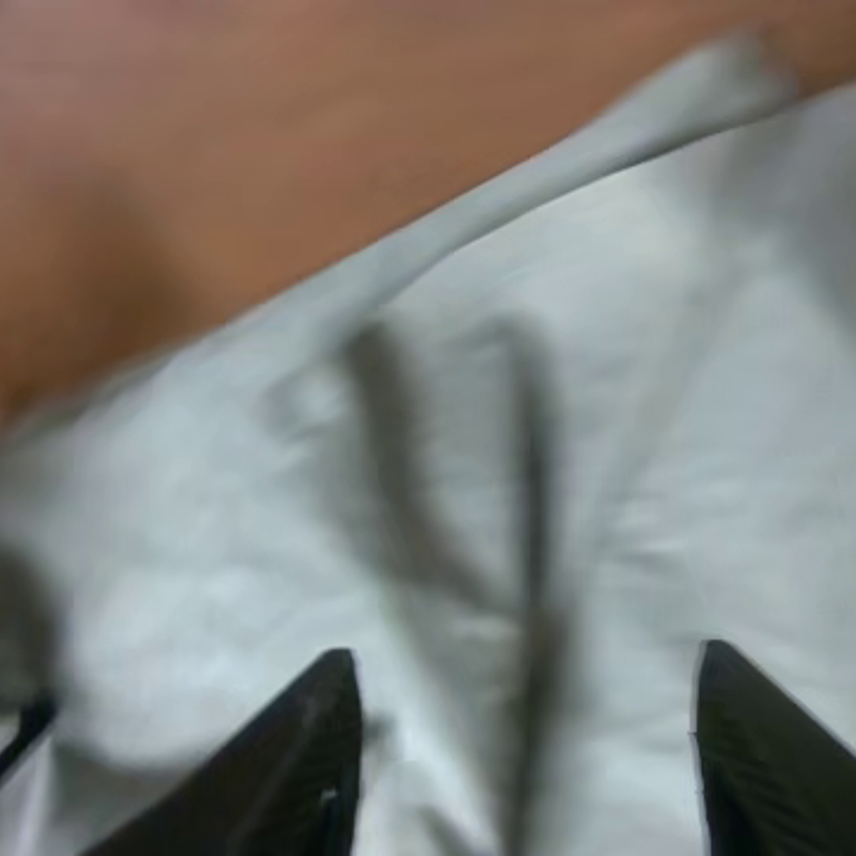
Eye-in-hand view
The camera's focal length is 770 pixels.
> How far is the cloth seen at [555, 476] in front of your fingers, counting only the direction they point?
about 15.9 cm
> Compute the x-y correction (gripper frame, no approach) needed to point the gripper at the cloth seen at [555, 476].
right 1.0 cm / down 5.4 cm
